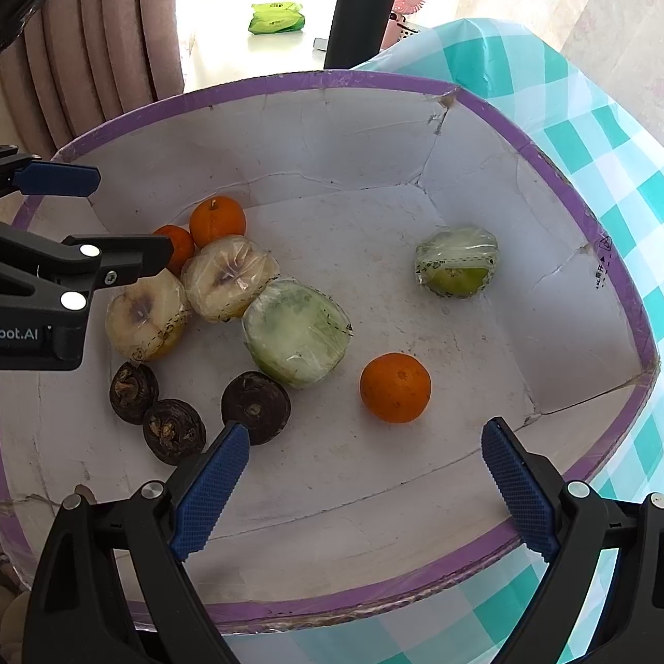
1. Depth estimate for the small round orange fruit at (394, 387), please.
17.4 cm
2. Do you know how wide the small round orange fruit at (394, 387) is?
4.2 cm
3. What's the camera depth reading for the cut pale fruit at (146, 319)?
16.2 cm
